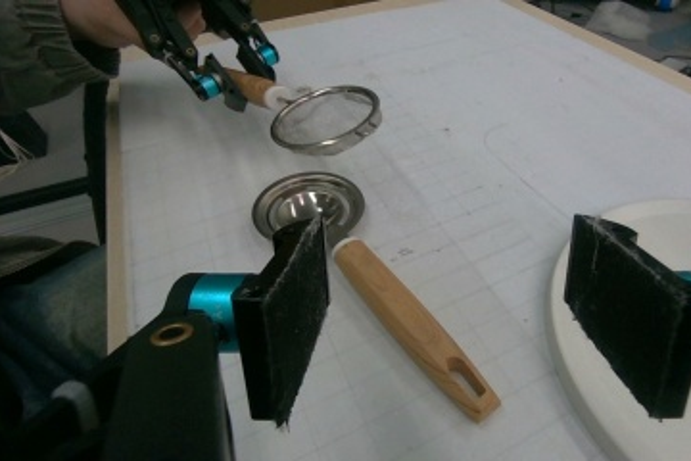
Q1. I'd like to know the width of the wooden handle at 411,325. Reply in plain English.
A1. Side to side, the width of the wooden handle at 411,325 is about 2.0 cm.

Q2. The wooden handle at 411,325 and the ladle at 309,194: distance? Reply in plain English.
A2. Taking depth into account, the wooden handle at 411,325 and the ladle at 309,194 are 12.9 cm apart.

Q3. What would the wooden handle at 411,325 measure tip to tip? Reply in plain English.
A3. End to end, the wooden handle at 411,325 spans about 12.0 cm.

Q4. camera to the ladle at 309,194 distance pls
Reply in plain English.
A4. The ladle at 309,194 is at a depth of 29.1 cm.

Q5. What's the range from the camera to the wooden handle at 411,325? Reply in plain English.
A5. The depth of the wooden handle at 411,325 is 21.0 cm.

